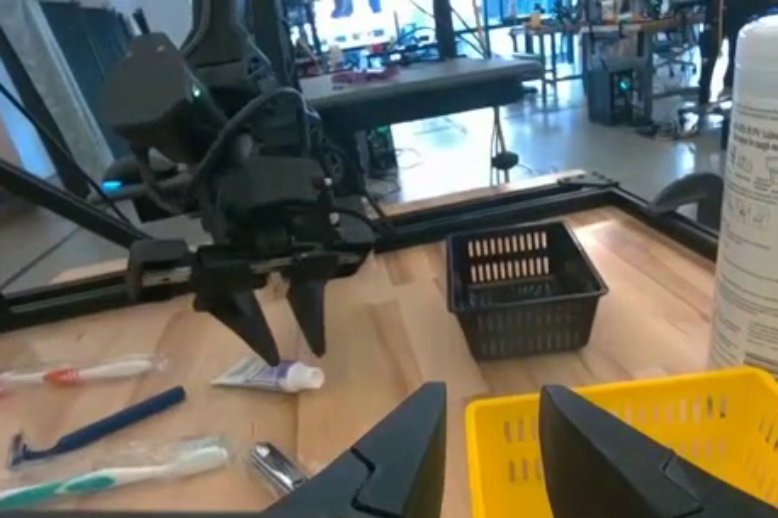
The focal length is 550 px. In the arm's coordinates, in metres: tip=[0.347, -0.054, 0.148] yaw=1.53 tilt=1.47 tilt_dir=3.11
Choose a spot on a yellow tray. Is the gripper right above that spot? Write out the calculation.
Yellow tray: at (724, 416)
Going straight down, the gripper lands: below the picture
Error right in the picture: about 0.116 m
Error up in the picture: about 0.142 m
Picture right, in the arm's axes = (cos(yaw), sin(yaw)) = (cos(1.53), sin(1.53)) = (0.041, 0.999)
Picture up, in the arm's axes = (-sin(yaw), cos(yaw)) = (-0.999, 0.041)
Move = error right * picture right + error up * picture up = 0.116 * (0.041, 0.999) + 0.142 * (-0.999, 0.041) = (-0.137, 0.122) m
Target = tip + move = (0.347, -0.054) + (-0.137, 0.122) = (0.210, 0.068) m
Distance to move = sqrt((-0.137)^2 + 0.122^2) = 0.183 m
Lined up (within 0.02 m)? 0.183 >= 0.02, so no
